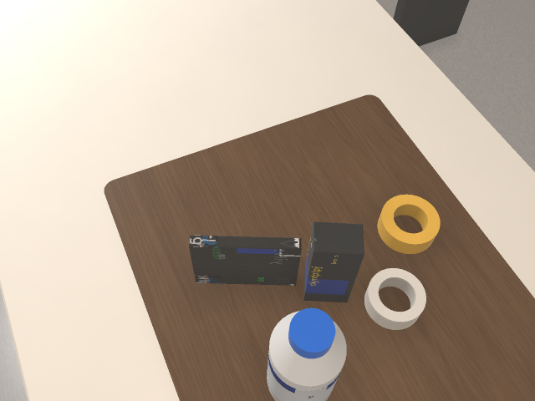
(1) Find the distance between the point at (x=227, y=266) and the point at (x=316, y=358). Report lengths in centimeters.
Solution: Around 13.1 centimetres
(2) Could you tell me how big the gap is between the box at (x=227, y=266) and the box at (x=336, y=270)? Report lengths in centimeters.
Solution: Around 0.7 centimetres
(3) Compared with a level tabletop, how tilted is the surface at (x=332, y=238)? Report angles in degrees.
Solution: Around 0°
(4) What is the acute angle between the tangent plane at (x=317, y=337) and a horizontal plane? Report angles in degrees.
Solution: Around 0°
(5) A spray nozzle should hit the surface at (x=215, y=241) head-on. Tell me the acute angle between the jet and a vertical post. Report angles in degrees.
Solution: Around 1°
